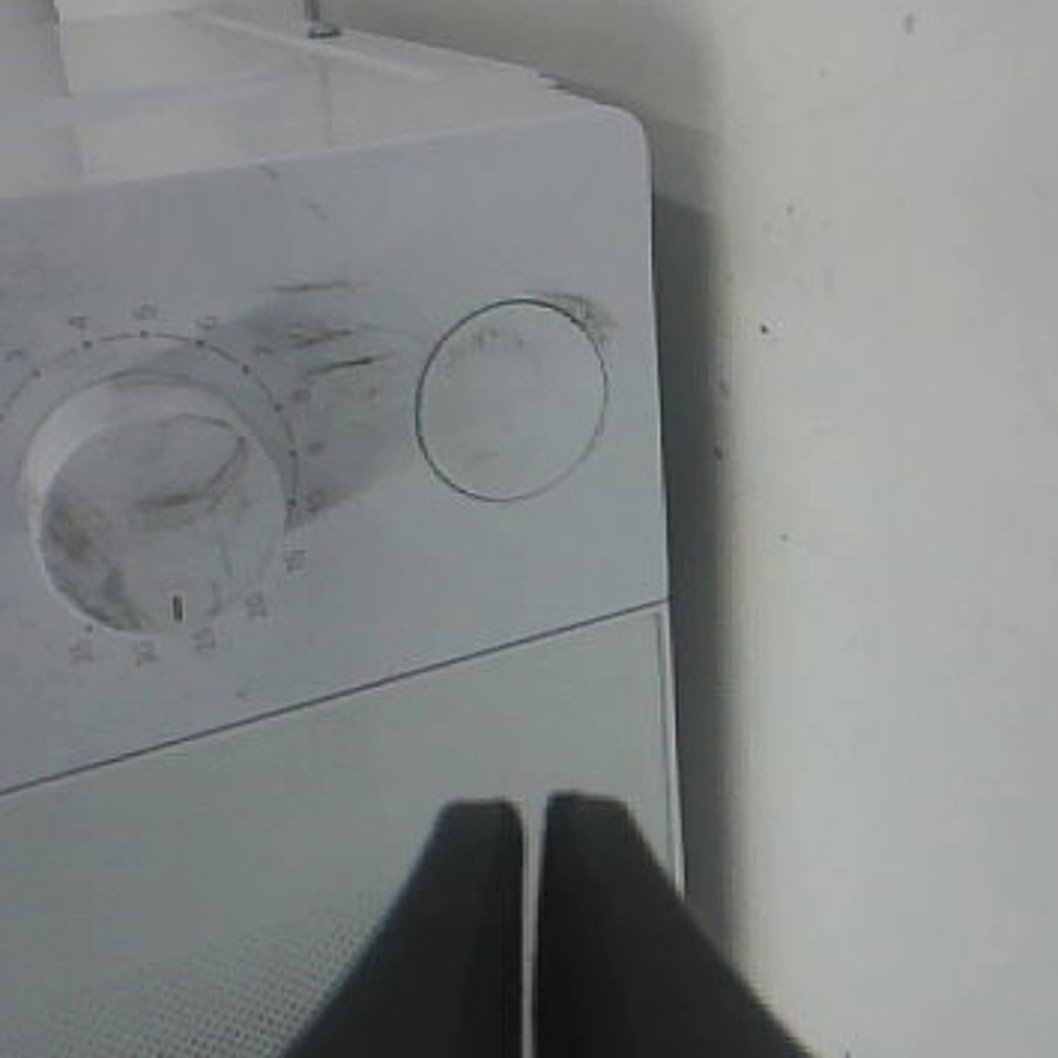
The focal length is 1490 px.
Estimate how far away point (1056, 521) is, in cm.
20.2
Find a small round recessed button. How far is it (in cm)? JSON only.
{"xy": [512, 398], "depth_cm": 25.3}
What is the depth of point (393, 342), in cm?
24.1
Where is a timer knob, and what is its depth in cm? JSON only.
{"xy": [153, 491], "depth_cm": 21.7}
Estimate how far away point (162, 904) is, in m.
0.26
